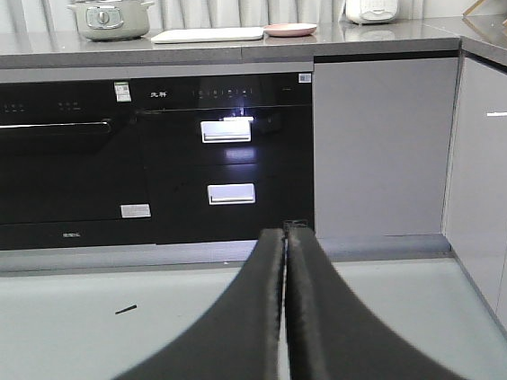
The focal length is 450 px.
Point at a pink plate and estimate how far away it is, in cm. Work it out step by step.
Location: (279, 30)
Edge pixels: (264, 30), (315, 30)
Apparent size = 315 - 264 = 51 px
True size: about 17.9 cm
Depth = focal length * true size / apparent size = 450 * 17.9 / 51 = 157.9 cm
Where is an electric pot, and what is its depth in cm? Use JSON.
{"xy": [109, 18], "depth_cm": 153.2}
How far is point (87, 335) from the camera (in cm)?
139.2
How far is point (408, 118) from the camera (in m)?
1.49
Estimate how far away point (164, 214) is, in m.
1.62
